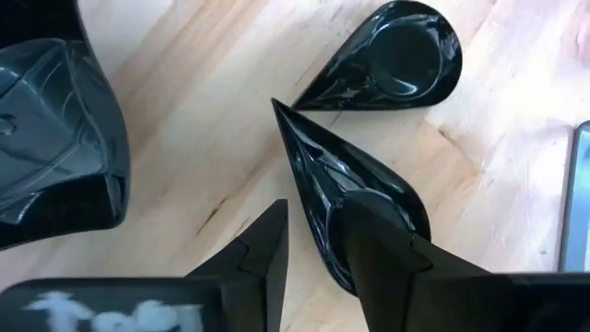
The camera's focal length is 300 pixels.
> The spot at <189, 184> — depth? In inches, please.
5.0 inches
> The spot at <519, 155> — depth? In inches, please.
6.3 inches
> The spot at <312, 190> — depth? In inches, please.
4.5 inches
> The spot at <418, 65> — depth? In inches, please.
5.4 inches
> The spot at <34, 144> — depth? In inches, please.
3.4 inches
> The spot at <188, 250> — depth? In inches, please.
5.0 inches
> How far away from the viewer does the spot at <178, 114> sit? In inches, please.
5.0 inches
